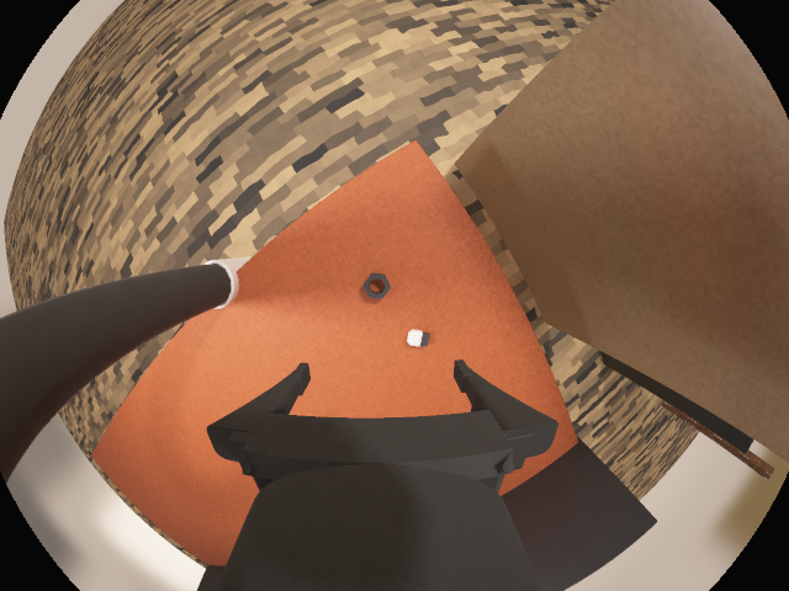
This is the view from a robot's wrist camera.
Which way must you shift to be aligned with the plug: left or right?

right

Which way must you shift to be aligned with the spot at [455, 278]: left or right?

right

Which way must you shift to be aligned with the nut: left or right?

left

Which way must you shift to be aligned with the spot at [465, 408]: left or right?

right

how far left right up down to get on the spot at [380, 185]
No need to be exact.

left 0 centimetres; up 18 centimetres

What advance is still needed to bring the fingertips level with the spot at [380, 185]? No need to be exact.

around 29 centimetres

